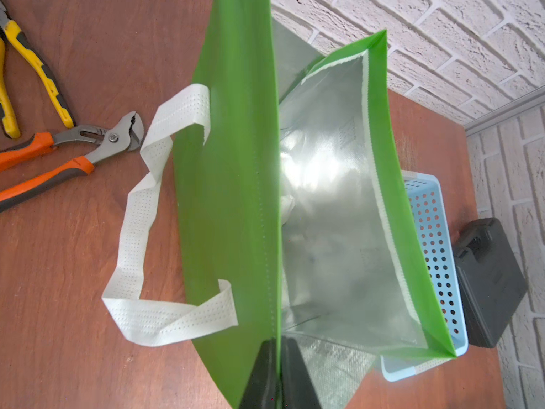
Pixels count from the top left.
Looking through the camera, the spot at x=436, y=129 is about 26.2 in away.
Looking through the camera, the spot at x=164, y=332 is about 5.5 in away.
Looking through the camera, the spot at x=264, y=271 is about 4.1 in away.
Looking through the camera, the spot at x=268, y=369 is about 2.9 in away.
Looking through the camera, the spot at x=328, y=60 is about 9.1 in away.
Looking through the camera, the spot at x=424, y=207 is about 19.4 in away.
